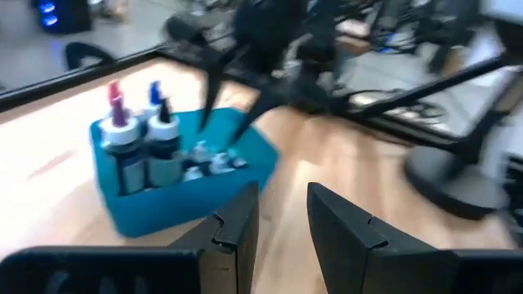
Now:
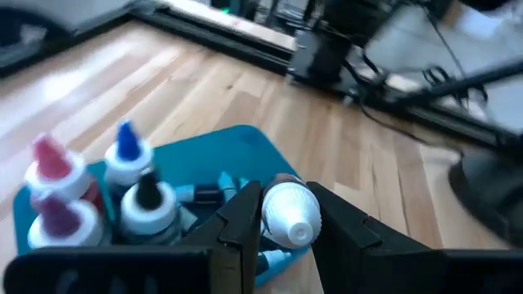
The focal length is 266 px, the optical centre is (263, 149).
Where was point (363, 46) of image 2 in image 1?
[333, 71]
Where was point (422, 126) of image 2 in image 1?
[384, 133]
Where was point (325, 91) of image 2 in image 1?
[303, 106]
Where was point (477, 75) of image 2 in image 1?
[417, 88]
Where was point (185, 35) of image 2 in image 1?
[197, 66]
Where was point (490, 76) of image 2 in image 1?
[426, 88]
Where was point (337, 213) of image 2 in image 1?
on the gripper
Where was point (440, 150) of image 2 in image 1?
[397, 148]
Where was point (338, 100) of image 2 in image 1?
[313, 112]
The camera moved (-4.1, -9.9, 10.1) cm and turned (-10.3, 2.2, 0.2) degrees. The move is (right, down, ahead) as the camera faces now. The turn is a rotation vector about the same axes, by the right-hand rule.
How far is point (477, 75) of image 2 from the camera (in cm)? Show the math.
Match in image 1: (417, 88)
Lens distortion: small
Corrected for the turn = (417, 88) rotated by (10.3, -2.2, -0.2) degrees = (412, 36)
Shift in x = 412 − 477 = -65 px
Pixels from centre = 412 − 263 = 149 px
Depth = (focal length × move right − pixels from centre × move ahead) / shift = (266 × (-4.1) − 149 × 10.1) / (-65) = (-1090.6 − 1504.9) / (-65) = -2595.5 / (-65) = 39.9 cm
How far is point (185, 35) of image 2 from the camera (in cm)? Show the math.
Match in image 1: (197, 66)
Lens distortion: small
Corrected for the turn = (197, 66) rotated by (10.3, -2.2, -0.2) degrees = (180, 9)
Shift in y = 9 − 35 = -26 px
Pixels from centre = 9 − 149 = -140 px
Depth = (focal length × move down − pixels from centre × move ahead) / shift = (266 × (-9.9) − (-140) × 10.1) / (-26) = (-2633.4 − (-1414)) / (-26) = -1219.4 / (-26) = 46.9 cm
